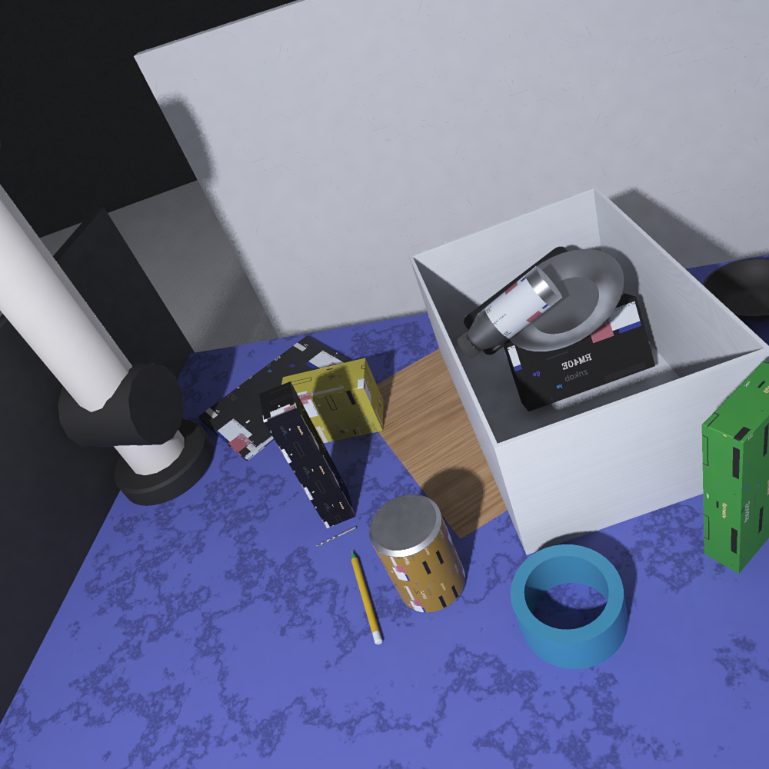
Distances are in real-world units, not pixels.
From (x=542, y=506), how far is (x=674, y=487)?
0.142 meters

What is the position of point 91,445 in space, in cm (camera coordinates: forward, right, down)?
(93.9, -39.6, 8.2)

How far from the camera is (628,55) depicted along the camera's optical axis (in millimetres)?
1134

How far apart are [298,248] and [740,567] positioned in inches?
42.26

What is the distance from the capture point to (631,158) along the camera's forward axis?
1249 mm

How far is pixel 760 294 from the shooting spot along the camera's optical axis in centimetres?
91.2

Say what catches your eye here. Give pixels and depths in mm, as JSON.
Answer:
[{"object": "pen", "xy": [366, 600], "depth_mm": 747}, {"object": "box", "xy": [737, 473], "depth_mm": 565}]

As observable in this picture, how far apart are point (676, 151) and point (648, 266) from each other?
533mm

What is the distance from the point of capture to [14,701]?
0.800 metres

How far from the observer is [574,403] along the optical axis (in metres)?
0.871

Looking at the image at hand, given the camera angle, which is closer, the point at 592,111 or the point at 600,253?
the point at 600,253

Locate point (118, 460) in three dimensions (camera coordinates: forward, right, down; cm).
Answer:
(102.0, -38.9, 11.1)

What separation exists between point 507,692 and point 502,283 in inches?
21.38

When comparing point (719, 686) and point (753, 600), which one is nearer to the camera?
point (719, 686)

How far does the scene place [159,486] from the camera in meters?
0.952

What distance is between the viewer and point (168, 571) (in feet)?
2.874

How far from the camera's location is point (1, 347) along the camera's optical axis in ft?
2.808

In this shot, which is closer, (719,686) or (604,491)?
(719,686)
